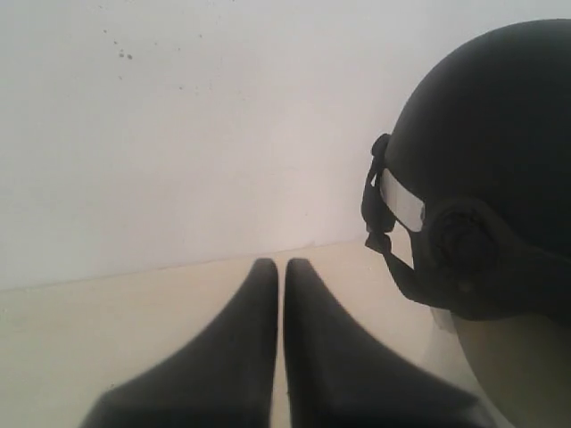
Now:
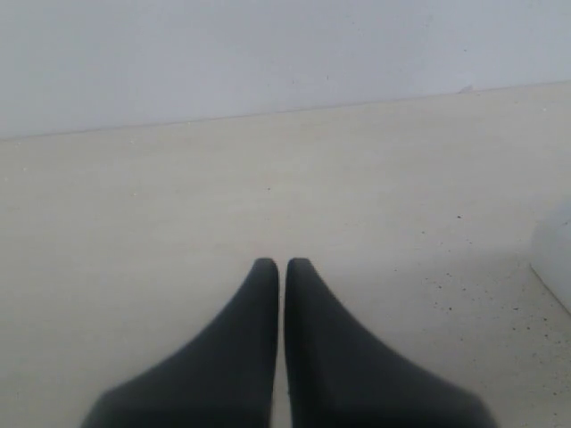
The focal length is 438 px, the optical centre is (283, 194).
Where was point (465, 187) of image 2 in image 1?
hidden
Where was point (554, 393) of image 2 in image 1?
out of view
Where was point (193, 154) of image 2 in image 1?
[28, 341]
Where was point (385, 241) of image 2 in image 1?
out of view
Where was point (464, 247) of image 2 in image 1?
out of view
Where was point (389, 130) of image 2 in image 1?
hidden
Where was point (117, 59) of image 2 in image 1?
out of view
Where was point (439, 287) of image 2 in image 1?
out of view
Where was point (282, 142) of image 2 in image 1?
[132, 320]
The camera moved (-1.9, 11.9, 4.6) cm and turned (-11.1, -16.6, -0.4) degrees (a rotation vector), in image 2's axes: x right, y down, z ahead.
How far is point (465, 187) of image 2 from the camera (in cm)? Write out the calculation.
In image 1: hidden, so can't triangulate
Estimated depth ~ 45.2 cm
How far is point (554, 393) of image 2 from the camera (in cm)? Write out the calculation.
In image 1: out of view, so can't triangulate
Estimated depth ~ 25.6 cm
